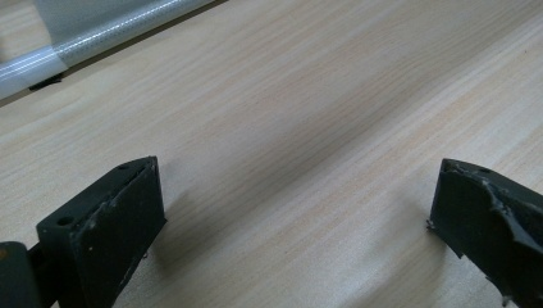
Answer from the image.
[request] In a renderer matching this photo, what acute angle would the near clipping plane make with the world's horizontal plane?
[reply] approximately 25 deg
